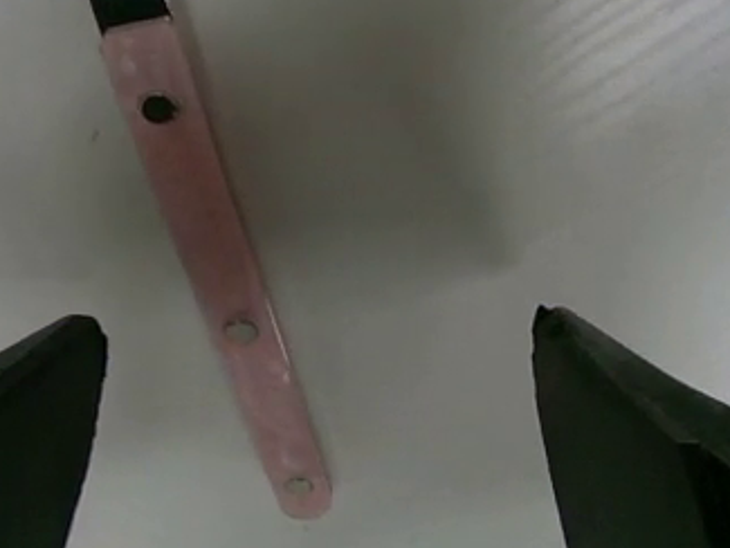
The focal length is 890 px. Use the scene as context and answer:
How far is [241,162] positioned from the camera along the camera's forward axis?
0.148 m

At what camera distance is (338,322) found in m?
0.172

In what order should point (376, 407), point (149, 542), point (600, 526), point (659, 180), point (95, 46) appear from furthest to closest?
point (149, 542) → point (376, 407) → point (659, 180) → point (95, 46) → point (600, 526)

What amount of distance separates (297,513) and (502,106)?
11.0 cm

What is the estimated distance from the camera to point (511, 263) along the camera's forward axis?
0.166 metres

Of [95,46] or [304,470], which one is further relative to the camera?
[304,470]

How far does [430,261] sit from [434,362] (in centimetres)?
2.6

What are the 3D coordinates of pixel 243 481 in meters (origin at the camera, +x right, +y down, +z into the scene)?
(-0.027, 0.046, 0.201)

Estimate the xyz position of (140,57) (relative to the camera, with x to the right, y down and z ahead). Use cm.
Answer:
(-3.4, -3.3, 13.2)

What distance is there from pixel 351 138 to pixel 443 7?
27 mm

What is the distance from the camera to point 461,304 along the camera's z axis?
17.2cm

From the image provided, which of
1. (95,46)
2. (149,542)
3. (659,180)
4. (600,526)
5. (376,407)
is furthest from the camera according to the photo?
(149,542)

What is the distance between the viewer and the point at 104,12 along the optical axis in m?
0.128

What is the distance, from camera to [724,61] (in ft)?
0.466

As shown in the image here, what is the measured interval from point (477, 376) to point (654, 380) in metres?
0.076

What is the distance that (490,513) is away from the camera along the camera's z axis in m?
0.213

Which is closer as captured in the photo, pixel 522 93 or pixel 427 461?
pixel 522 93

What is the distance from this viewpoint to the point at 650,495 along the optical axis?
94mm

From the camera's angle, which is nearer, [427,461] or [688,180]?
[688,180]

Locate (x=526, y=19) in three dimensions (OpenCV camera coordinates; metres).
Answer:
(0.025, -0.039, 0.136)

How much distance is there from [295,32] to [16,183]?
0.181 ft

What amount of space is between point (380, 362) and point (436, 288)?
2.2 cm

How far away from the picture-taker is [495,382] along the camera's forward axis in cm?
18.6
